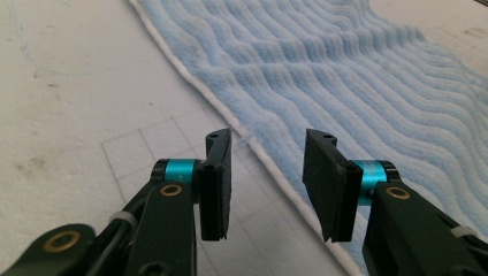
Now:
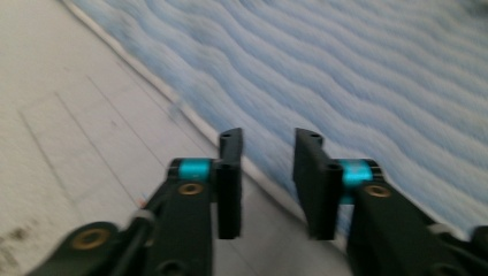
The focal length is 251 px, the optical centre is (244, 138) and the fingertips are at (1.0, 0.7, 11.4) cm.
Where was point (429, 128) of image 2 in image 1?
out of view
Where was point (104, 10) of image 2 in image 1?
[175, 34]
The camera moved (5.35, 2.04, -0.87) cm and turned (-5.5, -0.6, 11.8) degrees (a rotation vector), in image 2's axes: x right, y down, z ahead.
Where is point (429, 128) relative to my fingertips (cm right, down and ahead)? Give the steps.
Same point in image 1: out of view, so can't triangulate
Estimated depth ≈ 14.3 cm
Right of the camera ≈ 10.7 cm
Down from the camera ≈ -0.6 cm
From the fingertips = (right, down, depth) - fingertips = (10.7, -0.6, 14.3) - (1.0, 0.7, 11.4) = (9.7, -1.3, 2.9) cm
Is that point where the fingertips would close? no
